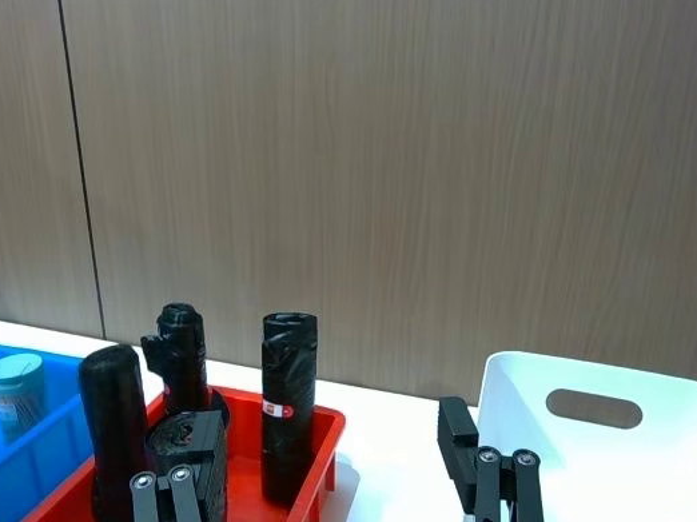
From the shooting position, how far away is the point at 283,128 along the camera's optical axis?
575mm

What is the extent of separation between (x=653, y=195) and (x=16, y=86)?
0.738 m

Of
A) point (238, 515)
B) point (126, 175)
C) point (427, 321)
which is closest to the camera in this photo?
point (238, 515)

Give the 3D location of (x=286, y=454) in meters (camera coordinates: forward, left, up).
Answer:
(0.436, 0.052, -0.161)

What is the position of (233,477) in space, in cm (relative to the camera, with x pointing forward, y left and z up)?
(48.3, 10.7, -20.1)

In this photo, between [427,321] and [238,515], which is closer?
[238,515]

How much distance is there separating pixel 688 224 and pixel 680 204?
2.1 cm

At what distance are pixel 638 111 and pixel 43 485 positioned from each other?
62.6cm

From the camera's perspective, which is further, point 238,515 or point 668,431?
point 668,431

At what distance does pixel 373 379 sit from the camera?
644 millimetres

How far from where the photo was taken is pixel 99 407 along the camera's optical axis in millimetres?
352

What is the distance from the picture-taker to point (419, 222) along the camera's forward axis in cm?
57.0

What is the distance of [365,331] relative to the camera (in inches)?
24.67

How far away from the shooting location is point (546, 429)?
1.668ft

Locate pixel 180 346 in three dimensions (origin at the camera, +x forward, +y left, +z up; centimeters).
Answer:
(44.0, 14.2, -7.3)

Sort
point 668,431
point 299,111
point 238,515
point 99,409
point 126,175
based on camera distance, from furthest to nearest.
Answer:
point 126,175 → point 299,111 → point 668,431 → point 238,515 → point 99,409

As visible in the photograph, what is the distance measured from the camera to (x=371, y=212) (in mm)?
580

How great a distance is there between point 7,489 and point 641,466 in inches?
21.32

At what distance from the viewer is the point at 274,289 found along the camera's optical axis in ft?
2.098

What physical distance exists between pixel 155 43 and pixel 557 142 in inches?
17.51

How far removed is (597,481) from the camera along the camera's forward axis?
0.500 meters

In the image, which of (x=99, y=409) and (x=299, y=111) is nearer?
(x=99, y=409)

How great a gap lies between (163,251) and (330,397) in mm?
279
